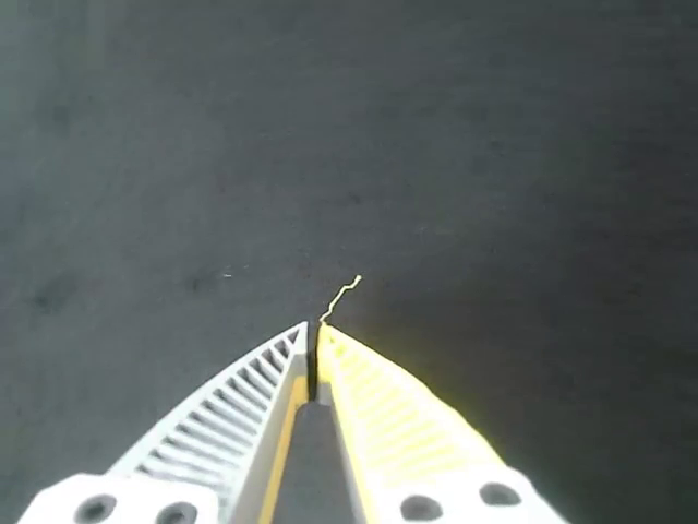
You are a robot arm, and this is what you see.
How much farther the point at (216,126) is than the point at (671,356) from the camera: 1.9 inches.
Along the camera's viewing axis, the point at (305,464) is 6.1 inches out.
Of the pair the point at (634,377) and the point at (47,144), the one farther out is the point at (47,144).
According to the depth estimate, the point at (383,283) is 6.3 inches from the camera.
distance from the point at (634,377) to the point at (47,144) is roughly 8.9 inches
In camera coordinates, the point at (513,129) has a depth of 6.3 inches.
